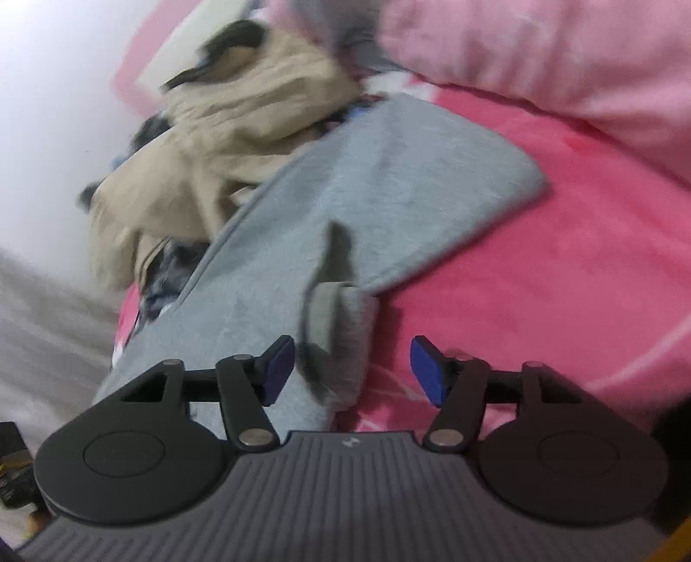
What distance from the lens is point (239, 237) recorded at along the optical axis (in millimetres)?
365

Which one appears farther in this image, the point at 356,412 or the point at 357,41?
the point at 357,41

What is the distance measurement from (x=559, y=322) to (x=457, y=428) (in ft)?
0.380

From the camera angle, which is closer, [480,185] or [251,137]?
[480,185]

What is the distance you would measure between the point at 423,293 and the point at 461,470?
0.158 metres

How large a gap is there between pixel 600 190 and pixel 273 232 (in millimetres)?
312

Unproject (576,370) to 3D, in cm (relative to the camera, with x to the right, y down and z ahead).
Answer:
(10.9, 4.5, 12.4)

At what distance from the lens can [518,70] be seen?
0.175 meters

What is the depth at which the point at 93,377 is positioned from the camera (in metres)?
1.107

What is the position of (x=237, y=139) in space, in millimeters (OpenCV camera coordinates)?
(-140, -168, 345)

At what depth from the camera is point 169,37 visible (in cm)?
85.7

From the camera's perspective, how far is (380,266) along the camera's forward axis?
0.742ft

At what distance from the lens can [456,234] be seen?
19.7 cm

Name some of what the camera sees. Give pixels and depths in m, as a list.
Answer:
- duvet (540, 56): 0.145 m
- grey garment (380, 173): 0.277 m

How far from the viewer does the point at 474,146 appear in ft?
0.699

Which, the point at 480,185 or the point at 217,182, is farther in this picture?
the point at 217,182

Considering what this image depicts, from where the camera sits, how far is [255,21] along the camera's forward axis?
1.162ft

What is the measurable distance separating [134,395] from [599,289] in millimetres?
200
